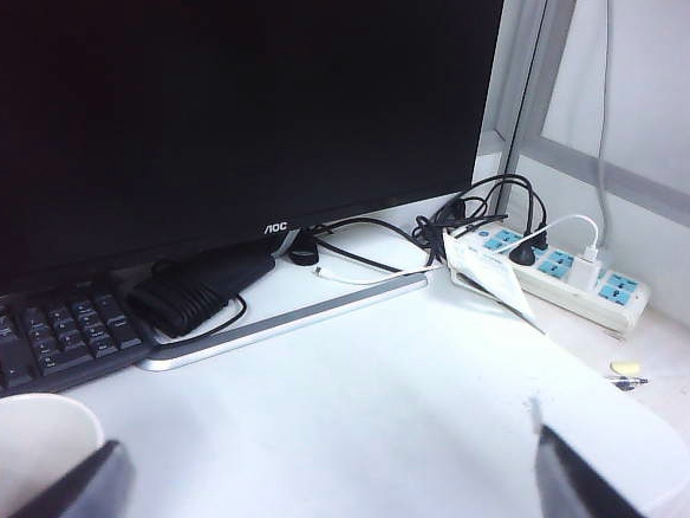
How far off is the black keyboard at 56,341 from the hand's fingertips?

Roughly 44.4cm

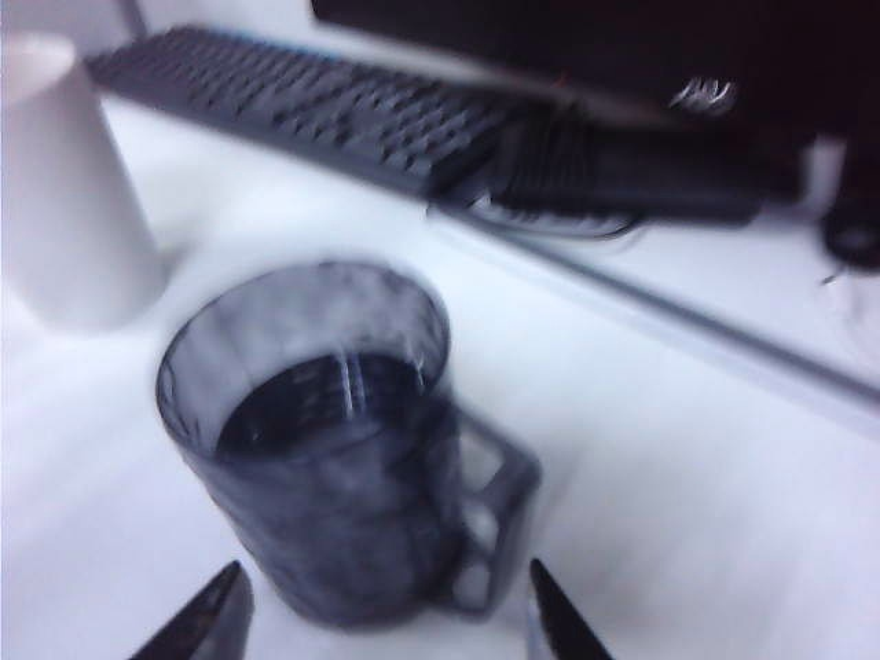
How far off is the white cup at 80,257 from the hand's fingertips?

Roughly 26.8cm

